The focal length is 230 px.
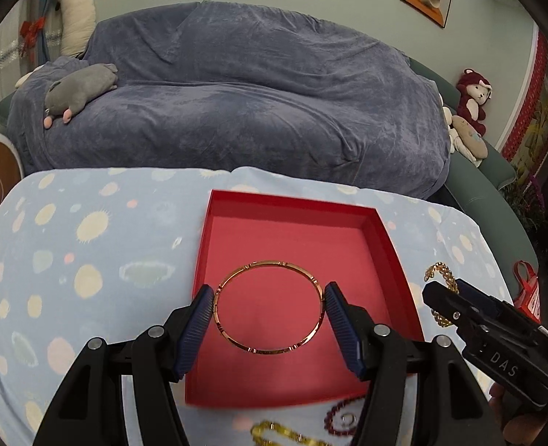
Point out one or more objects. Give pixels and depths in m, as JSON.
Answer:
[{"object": "red box", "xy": [293, 213], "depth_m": 0.316}]

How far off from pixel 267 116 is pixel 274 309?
689 millimetres

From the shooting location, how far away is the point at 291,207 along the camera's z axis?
1.008 feet

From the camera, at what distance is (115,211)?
28.0cm

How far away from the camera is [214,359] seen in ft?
0.611

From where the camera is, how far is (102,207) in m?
0.280

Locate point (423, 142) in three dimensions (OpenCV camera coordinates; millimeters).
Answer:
(764, -413, 915)

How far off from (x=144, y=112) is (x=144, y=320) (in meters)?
0.761

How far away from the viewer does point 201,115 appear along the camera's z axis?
0.688 meters

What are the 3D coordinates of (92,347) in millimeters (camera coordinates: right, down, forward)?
(-64, 44, 50)

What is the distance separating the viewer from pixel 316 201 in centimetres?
30.2

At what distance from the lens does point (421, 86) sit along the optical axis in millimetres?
957

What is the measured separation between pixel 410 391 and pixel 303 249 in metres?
0.245

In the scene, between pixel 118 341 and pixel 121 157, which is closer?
pixel 118 341

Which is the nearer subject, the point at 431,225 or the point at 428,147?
the point at 431,225

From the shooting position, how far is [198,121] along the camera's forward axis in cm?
68.4

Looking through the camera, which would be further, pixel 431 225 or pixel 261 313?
pixel 431 225

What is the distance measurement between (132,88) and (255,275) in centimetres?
112.6
